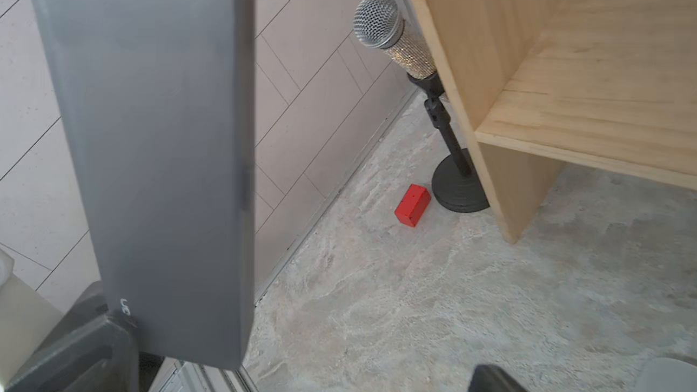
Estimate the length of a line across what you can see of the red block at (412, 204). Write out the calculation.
True size: about 6.5 cm
Edge pixels: (402, 223), (423, 186)
Size in the image = sqrt((423 - 402)^2 + (223 - 186)^2) = 43 px
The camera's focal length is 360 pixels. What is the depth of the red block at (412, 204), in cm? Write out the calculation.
Depth = focal length * true size / size in the image = 360 * 6.5 / 43 = 54.4 cm
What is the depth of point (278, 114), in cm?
71.4
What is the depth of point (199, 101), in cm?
12.4
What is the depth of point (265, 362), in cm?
61.7
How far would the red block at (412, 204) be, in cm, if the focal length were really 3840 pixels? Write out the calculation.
Depth = focal length * true size / size in the image = 3840 * 6.5 / 43 = 580.5 cm
